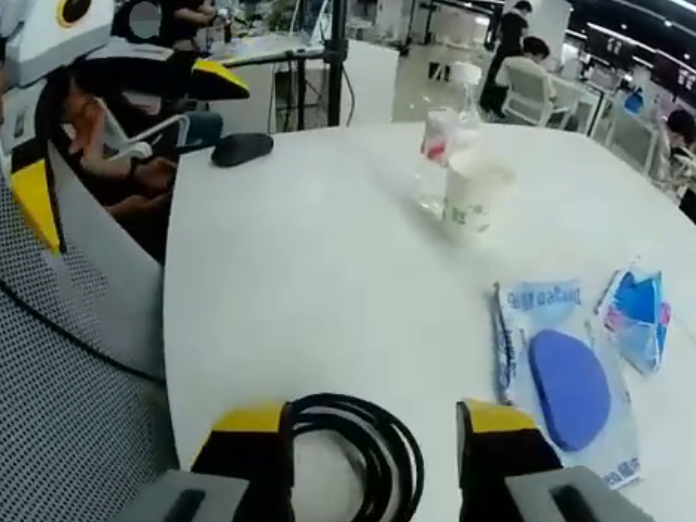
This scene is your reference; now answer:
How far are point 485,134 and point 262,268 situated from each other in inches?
22.19

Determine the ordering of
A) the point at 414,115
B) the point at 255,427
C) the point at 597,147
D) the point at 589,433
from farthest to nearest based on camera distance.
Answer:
1. the point at 414,115
2. the point at 597,147
3. the point at 589,433
4. the point at 255,427

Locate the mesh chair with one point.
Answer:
[27,394]

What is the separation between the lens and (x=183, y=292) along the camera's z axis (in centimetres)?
26.3

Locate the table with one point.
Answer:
(324,290)

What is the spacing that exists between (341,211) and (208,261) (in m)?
0.16

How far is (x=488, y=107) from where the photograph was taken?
3.06 meters

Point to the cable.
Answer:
(354, 476)

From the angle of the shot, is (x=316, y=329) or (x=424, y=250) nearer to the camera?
(x=316, y=329)

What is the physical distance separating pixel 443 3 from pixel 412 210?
6.46 m

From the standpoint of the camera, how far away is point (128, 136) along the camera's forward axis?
102.5 centimetres

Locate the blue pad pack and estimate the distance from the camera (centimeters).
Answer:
[570, 387], 19.0 centimeters

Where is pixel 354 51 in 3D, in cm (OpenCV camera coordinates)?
(1.5, -135.6, 170.5)

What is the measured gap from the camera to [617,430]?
154 mm

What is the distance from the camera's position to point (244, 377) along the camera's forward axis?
0.21 metres

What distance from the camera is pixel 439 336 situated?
24.2 cm

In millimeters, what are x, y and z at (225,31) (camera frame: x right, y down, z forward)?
(-1203, -2143, 2206)

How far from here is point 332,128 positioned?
0.54 metres

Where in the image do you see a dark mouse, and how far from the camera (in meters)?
(241, 147), 0.436 meters

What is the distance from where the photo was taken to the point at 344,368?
8.69 inches

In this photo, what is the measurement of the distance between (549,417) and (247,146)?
49.7cm

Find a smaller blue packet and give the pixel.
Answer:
(637,317)
